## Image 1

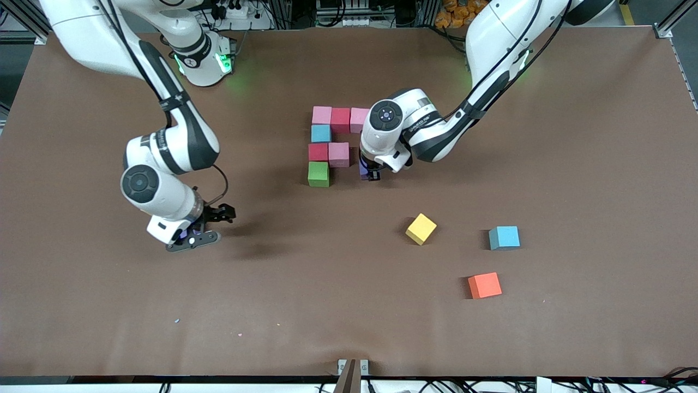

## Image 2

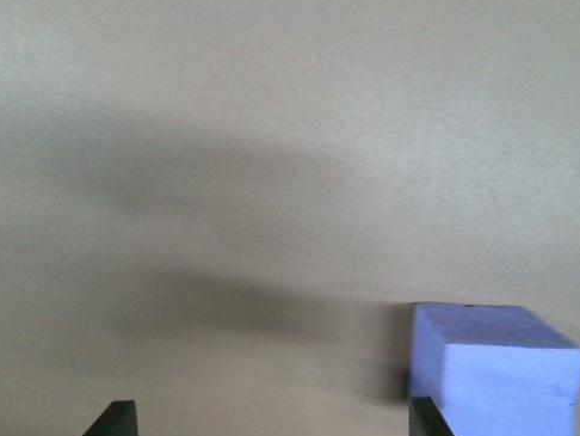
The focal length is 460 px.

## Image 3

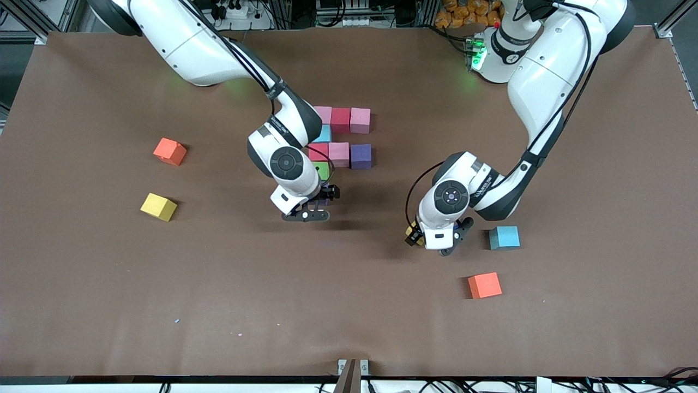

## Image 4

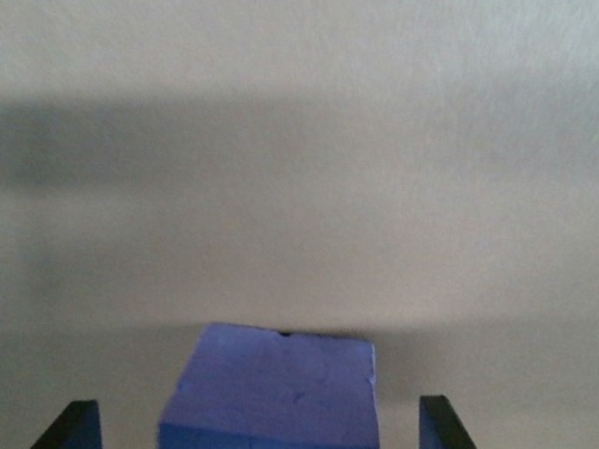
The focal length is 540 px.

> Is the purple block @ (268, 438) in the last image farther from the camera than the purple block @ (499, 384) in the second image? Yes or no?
No.
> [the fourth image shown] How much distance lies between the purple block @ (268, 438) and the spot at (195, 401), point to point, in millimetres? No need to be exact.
24 millimetres.
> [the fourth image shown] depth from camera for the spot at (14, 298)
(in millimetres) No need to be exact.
193 millimetres.
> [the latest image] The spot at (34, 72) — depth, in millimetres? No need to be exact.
171 millimetres.
